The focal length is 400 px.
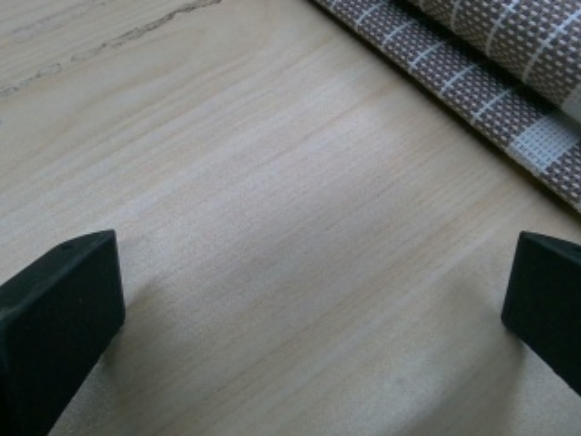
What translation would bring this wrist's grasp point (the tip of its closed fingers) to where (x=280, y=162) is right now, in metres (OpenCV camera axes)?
(-0.009, -0.024, 0.003)

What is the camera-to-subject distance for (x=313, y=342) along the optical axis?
9.4 centimetres

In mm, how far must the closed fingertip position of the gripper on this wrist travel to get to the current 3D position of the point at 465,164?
51

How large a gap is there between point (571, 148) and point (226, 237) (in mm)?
95

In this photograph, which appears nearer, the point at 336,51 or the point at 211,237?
the point at 211,237

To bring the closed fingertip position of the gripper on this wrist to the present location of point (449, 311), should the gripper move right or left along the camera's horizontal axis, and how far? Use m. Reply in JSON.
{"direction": "right", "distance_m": 0.033}

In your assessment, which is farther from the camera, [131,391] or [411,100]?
[411,100]

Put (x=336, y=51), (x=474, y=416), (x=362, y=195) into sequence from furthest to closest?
(x=336, y=51)
(x=362, y=195)
(x=474, y=416)

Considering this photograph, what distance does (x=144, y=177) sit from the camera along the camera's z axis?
0.372 ft

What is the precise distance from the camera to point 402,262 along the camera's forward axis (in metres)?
0.104

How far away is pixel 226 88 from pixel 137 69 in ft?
0.105

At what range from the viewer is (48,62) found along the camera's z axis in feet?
0.435

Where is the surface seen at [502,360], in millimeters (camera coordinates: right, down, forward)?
(49, 33, 93)

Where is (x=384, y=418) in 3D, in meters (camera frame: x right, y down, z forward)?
(0.021, 0.044, 0.087)

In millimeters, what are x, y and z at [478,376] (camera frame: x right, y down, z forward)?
(43, 37, 91)

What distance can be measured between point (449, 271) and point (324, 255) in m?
0.032

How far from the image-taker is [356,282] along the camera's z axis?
101 mm

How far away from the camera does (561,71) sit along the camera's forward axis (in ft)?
0.320

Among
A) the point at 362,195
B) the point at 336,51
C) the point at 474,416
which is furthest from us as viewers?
the point at 336,51

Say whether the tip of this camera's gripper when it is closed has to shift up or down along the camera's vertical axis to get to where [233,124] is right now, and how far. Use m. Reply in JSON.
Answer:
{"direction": "up", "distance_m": 0.037}

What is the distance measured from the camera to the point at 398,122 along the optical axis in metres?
0.124

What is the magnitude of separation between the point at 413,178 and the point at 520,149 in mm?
30

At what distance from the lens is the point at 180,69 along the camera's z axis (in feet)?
0.434

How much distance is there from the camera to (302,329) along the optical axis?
95 millimetres

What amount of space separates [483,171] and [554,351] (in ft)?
0.186

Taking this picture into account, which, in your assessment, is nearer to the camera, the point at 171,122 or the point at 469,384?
the point at 469,384
